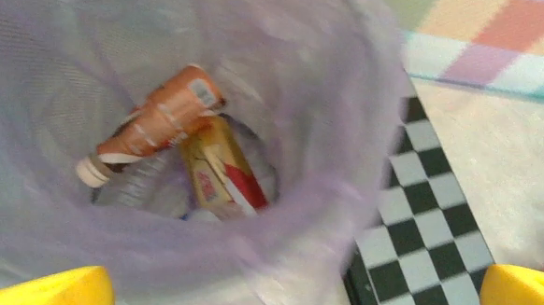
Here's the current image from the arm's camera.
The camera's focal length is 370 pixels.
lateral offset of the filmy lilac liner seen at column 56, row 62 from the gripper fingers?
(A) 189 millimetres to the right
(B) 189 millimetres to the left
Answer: B
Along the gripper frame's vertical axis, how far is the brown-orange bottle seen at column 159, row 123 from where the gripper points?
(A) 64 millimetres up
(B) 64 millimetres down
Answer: B
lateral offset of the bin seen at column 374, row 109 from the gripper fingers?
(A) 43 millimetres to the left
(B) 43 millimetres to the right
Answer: B
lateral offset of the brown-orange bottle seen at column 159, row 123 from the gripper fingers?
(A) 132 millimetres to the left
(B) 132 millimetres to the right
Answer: A
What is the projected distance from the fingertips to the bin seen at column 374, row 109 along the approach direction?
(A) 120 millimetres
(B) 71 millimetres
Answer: A
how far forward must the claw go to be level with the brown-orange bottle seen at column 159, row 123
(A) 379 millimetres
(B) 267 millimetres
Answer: B
